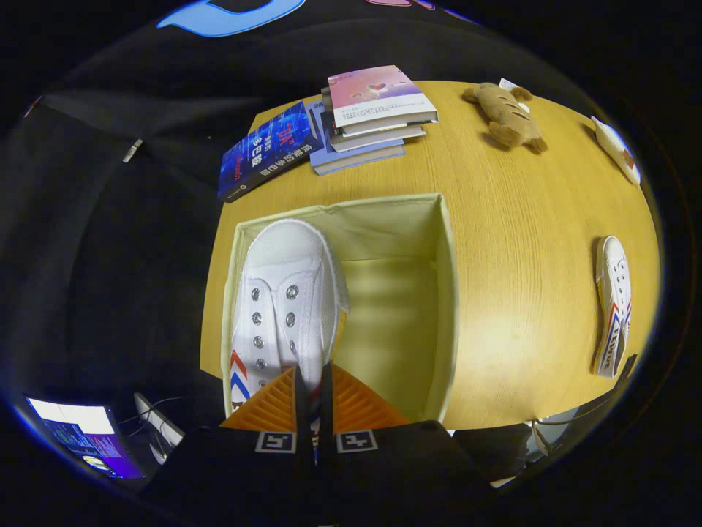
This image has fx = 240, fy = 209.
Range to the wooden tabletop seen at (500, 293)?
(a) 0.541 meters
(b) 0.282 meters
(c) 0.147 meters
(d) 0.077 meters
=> b
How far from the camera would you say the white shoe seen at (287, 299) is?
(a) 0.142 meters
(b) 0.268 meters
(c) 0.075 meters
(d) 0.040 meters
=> a
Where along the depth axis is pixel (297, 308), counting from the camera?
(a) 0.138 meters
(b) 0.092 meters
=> a
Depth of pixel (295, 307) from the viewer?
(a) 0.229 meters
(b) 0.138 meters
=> b
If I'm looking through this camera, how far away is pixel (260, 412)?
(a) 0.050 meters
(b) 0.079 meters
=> b
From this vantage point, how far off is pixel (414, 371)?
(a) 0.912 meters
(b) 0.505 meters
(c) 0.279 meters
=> c
